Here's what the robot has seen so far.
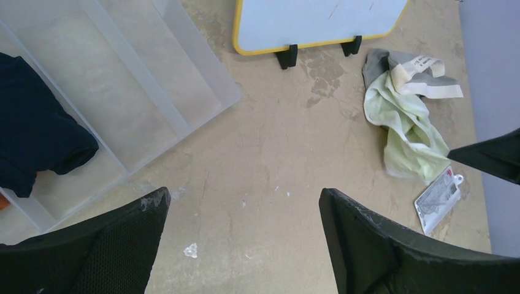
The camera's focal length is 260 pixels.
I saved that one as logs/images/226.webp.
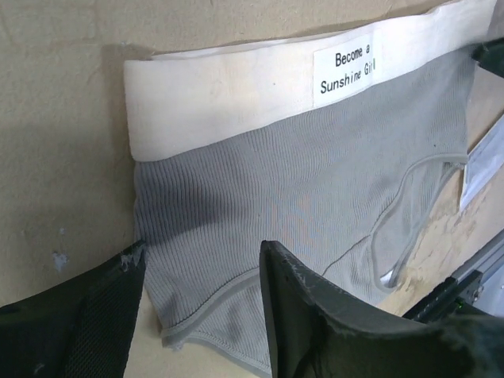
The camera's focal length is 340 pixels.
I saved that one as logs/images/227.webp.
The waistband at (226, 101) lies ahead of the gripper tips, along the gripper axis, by 2.0 inches.
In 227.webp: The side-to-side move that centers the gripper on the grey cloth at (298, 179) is 2.0 inches to the right.
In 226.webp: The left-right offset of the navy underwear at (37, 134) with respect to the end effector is 6.6 inches to the left.
